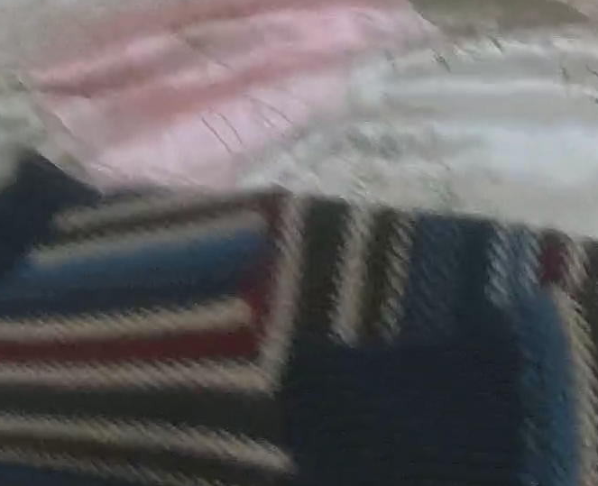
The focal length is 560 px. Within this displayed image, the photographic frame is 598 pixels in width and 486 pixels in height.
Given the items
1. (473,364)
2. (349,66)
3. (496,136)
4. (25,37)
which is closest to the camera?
(473,364)

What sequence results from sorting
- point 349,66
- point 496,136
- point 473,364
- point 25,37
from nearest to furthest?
point 473,364
point 496,136
point 349,66
point 25,37

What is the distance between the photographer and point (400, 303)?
19.7cm

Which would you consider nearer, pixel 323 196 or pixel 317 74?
pixel 323 196

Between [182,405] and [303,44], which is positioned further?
[303,44]

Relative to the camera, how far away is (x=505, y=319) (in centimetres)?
18.3

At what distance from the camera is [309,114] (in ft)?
0.861

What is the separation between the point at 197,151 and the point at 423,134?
0.108 m

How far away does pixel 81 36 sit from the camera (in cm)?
35.1

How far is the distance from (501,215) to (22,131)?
27.9 cm

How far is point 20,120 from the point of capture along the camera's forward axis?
31.5 centimetres

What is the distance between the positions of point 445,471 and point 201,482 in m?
0.083

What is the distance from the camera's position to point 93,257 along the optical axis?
0.241 m

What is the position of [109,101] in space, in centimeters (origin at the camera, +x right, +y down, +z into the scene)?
(-11.1, -8.6, 30.4)

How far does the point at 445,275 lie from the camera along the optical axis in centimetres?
19.9

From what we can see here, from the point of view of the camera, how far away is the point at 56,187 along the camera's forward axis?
0.270m

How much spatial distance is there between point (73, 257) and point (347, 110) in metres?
0.145

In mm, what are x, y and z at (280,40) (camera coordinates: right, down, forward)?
(-13, -116, 299)

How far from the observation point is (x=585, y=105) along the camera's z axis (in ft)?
0.758

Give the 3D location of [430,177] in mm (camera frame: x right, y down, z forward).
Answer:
(55, -29, 229)

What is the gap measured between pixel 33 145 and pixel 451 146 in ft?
0.776

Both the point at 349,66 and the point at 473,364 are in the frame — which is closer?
the point at 473,364

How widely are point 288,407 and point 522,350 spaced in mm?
84
